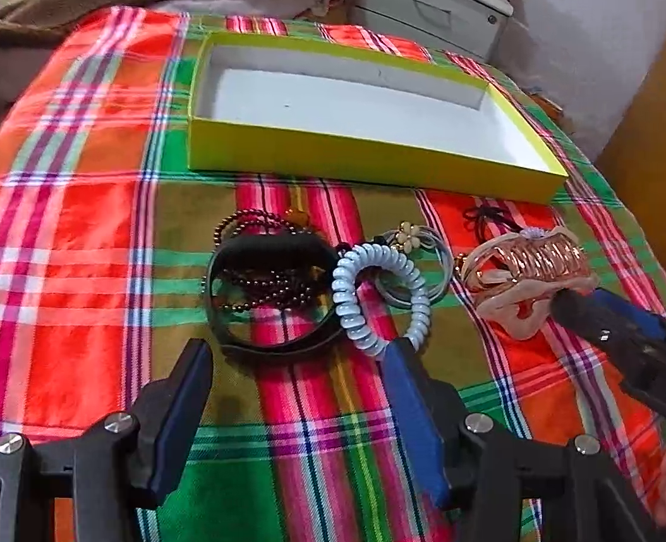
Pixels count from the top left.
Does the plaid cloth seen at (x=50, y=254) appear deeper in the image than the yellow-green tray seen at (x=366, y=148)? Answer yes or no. No
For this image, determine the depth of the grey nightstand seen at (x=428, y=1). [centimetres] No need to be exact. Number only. 79
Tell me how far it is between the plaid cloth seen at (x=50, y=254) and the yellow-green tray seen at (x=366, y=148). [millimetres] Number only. 175
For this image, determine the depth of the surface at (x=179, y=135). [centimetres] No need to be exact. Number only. 22
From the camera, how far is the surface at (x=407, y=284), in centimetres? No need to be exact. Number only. 18
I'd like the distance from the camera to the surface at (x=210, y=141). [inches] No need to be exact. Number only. 7
